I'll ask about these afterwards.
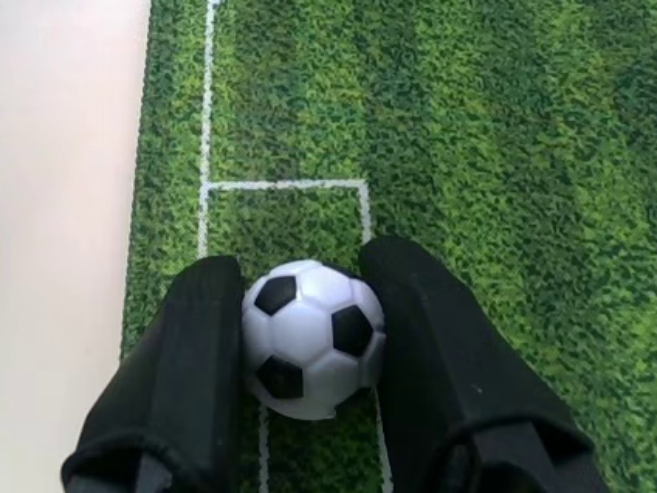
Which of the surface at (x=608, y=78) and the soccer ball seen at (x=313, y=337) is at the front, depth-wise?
The soccer ball seen at (x=313, y=337).
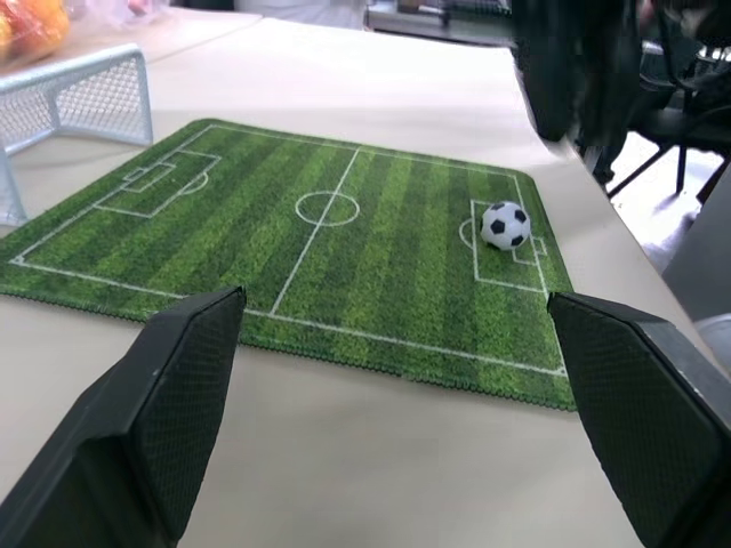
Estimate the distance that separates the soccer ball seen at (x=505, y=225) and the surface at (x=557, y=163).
0.153 metres.
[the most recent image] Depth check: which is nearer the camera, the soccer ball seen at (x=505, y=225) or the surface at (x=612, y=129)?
The surface at (x=612, y=129).
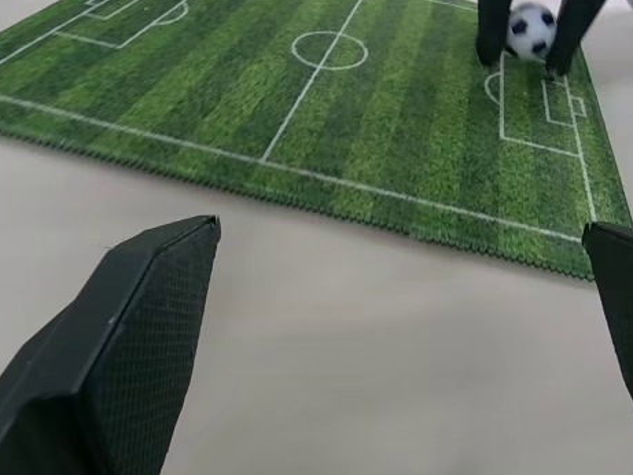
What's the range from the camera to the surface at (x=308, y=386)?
0.126 metres.
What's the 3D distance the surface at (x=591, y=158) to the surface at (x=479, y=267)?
0.080 metres.
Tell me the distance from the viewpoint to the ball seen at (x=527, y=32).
0.214 metres.
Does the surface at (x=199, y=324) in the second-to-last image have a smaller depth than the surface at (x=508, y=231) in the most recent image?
Yes.
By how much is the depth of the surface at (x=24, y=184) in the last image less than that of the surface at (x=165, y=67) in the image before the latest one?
0.266 metres.
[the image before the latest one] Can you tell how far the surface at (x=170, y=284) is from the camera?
0.178 metres.
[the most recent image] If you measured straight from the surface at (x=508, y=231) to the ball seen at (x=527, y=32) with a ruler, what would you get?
0.103 metres.
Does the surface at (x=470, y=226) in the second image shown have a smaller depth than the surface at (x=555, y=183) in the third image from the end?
No.
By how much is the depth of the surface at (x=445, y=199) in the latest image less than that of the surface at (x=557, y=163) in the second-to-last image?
0.158 metres.
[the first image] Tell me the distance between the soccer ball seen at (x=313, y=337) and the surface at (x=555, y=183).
0.059 metres.
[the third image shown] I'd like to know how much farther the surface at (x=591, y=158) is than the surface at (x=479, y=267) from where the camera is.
0.041 metres.
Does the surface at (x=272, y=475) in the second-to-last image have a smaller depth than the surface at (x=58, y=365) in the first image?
No.
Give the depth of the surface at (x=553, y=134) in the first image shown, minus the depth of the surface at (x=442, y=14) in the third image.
-0.162 metres.
